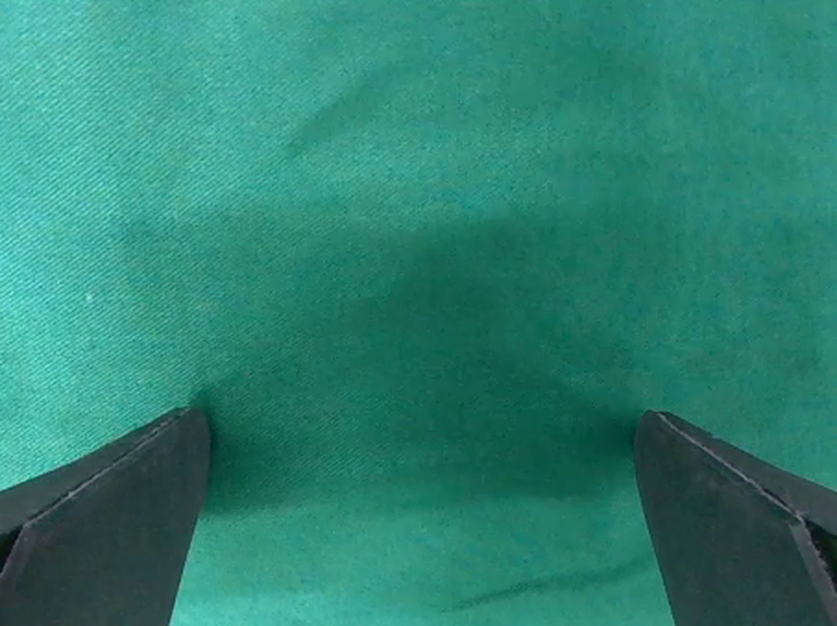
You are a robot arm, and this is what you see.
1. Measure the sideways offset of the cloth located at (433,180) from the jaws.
Right 0.5 cm
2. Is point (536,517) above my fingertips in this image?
No
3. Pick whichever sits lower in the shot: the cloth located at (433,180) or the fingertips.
The fingertips
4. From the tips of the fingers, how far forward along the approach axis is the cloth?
~2.4 cm
